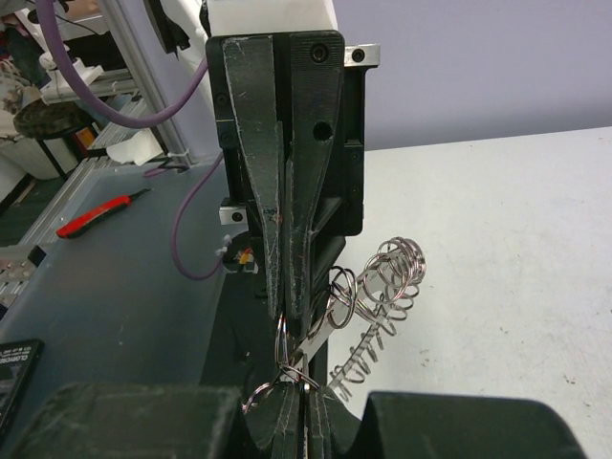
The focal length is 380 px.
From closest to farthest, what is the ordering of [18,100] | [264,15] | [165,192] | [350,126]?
[264,15]
[350,126]
[165,192]
[18,100]

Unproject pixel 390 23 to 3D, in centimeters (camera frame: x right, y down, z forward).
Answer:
(14.9, -35.1, 64.1)

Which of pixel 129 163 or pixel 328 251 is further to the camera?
pixel 129 163

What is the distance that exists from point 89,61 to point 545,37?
134.5 centimetres

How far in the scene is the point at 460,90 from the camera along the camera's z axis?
0.72 metres

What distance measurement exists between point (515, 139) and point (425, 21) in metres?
0.27

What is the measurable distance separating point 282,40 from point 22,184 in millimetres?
2721

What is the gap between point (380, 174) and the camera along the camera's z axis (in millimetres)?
687

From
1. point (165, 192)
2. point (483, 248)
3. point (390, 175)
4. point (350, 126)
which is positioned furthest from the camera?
point (165, 192)

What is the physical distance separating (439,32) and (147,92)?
0.54m

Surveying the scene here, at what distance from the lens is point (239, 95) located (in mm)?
151

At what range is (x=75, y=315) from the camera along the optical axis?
0.58 m

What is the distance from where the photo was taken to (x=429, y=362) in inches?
16.98

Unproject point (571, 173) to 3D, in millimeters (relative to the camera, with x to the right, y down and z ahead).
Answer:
(426, -87, 594)

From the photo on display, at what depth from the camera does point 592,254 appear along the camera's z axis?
0.48m

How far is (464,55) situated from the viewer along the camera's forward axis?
0.67 m

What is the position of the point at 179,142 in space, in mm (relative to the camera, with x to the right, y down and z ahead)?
(-263, -179, 790)

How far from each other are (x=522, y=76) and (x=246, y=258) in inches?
23.80

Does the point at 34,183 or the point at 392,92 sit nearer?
the point at 392,92

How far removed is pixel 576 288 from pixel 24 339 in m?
0.75

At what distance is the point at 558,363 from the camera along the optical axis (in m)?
0.40

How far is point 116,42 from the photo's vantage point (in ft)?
2.06

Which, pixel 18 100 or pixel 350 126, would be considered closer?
pixel 350 126
